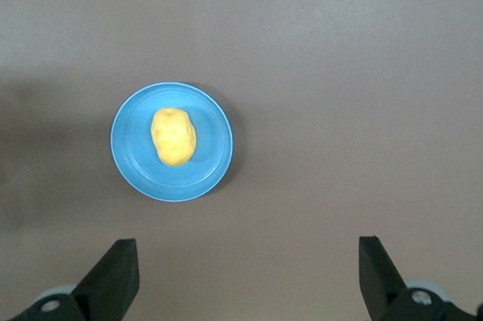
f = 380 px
> Do you know how wide the potato is? (Unit: centimeters) Roughly is fine. Digits only.
7
